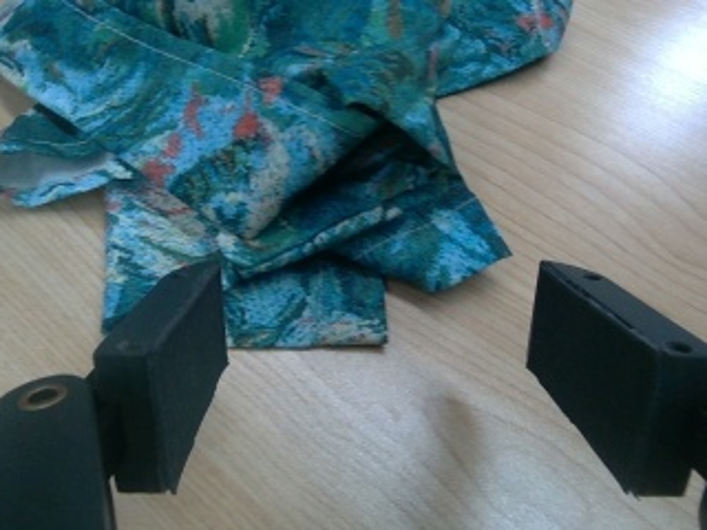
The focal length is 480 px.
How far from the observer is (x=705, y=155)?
194 millimetres

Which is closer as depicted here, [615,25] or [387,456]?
[387,456]

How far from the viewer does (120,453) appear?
6.4 centimetres

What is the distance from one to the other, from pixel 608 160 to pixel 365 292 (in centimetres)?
11.6

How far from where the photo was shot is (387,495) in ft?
0.367

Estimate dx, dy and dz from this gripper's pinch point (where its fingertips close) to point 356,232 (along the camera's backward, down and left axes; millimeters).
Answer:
(-20, -15, 4)

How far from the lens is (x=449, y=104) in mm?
194

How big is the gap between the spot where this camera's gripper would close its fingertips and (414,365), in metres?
0.030

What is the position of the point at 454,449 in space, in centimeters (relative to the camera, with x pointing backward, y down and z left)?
(-12.0, 4.6, -2.5)

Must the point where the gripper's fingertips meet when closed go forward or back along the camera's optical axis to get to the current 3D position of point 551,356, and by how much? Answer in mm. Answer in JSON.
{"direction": "back", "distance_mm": 20}

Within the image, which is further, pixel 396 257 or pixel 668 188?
pixel 668 188

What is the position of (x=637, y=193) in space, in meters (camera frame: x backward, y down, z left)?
(-0.177, -0.026, -0.103)

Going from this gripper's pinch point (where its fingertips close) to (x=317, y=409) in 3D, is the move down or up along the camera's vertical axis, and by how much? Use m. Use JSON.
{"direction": "down", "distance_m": 0.030}

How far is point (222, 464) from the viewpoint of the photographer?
111mm

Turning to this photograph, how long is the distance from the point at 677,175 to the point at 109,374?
20.4 cm

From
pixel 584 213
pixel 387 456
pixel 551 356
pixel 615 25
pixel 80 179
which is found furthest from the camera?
pixel 615 25

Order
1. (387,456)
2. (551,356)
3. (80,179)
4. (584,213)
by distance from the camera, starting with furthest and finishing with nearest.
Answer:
(584,213) > (80,179) > (387,456) > (551,356)

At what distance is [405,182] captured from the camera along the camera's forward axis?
136 millimetres

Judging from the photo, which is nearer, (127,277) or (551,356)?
(551,356)

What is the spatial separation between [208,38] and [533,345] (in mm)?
129

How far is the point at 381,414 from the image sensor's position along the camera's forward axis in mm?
122

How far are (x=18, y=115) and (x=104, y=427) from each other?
0.155 meters

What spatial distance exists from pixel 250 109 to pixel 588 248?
116 mm

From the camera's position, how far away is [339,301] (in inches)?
5.32

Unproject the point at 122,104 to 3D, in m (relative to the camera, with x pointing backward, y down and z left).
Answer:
(-0.141, -0.048, 0.069)

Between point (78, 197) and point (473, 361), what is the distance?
0.130 meters

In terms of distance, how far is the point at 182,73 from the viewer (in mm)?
138
